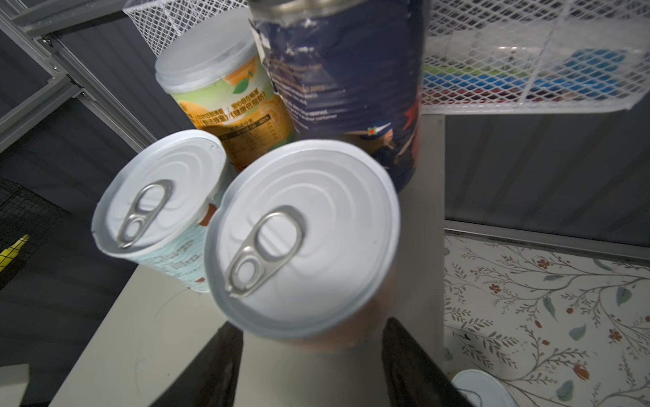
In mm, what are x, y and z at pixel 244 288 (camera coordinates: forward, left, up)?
(76, 27, -26)

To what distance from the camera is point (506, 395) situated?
1.007 feet

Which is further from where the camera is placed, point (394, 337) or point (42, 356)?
point (42, 356)

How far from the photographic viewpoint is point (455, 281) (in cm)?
44.0

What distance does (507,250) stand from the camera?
0.449 metres

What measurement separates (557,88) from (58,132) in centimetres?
79.0

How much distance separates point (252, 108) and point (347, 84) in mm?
79

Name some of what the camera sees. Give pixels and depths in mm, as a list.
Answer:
- orange-labelled can (301, 240): 80 mm

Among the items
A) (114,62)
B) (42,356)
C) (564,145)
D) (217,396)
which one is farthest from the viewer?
(42,356)

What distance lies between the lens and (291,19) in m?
0.076

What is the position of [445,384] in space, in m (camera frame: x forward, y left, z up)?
(0.065, -0.032, -0.045)

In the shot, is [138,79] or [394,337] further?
[138,79]

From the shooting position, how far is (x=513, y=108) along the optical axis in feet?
0.547

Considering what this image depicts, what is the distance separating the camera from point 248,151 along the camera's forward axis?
0.168 metres

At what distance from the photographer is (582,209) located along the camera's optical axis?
15.70 inches

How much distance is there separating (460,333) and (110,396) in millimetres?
451

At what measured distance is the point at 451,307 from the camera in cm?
42.2

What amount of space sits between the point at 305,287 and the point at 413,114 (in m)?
0.088
